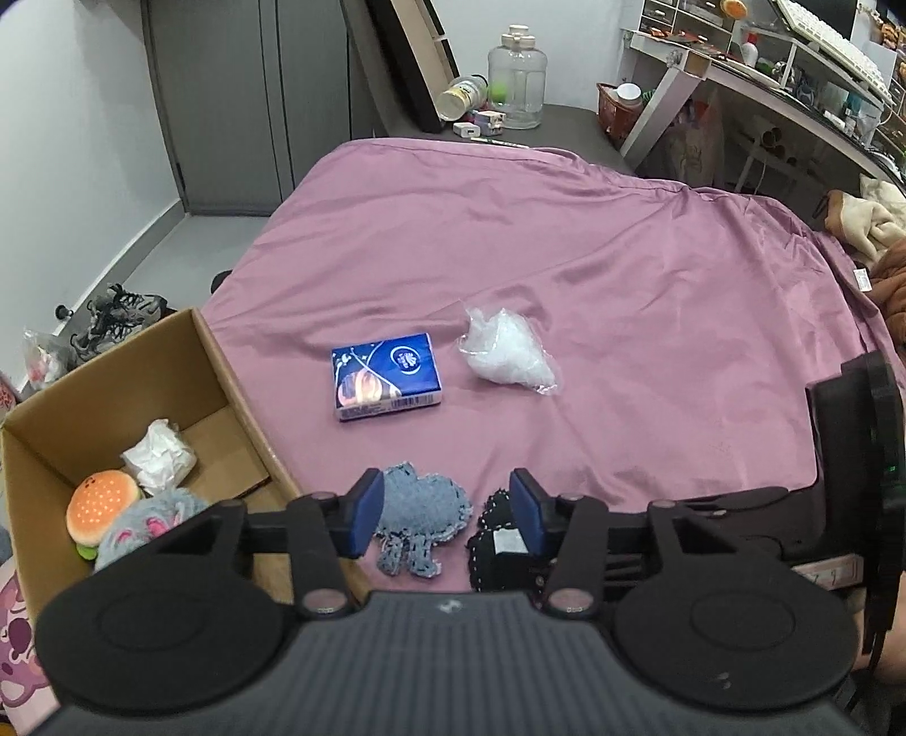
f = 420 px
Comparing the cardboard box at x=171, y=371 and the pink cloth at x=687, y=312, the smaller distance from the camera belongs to the cardboard box.
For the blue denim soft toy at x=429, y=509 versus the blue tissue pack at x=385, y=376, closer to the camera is the blue denim soft toy.
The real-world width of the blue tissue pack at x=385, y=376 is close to 7.1cm.
